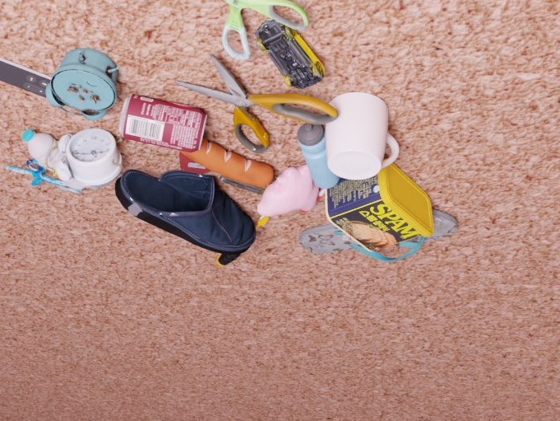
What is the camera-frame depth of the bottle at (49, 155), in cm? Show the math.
Edges: (25, 130), (83, 187)
Physical span across the line of sight ≈ 12.8 cm
Span in pixels = √((83 - 25)² + (187 - 130)²) = 81 px
Focal length ≈ 750 px
Distance from the camera = focal length × physical span / span in pixels = 750 × 12.8 / 81 = 118.5 cm
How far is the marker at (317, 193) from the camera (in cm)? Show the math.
Edges: (314, 181), (301, 210)
Physical span across the line of sight ≈ 4.9 cm
Span in pixels = √((314 - 301)² + (210 - 181)²) = 32 px
Distance from the camera = focal length × physical span / span in pixels = 750 × 4.9 / 32 = 114.8 cm
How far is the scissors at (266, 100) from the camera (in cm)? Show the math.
Edges: (176, 81), (337, 114)
Physical span across the line of sight ≈ 21.7 cm
Span in pixels = √((337 - 176)² + (114 - 81)²) = 164 px
Distance from the camera = focal length × physical span / span in pixels = 750 × 21.7 / 164 = 99.2 cm
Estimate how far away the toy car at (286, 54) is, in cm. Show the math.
Edges: (266, 20), (312, 85)
Physical span across the line of sight ≈ 9.6 cm
Span in pixels = √((312 - 266)² + (85 - 20)²) = 80 px
Distance from the camera = focal length × physical span / span in pixels = 750 × 9.6 / 80 = 90.0 cm
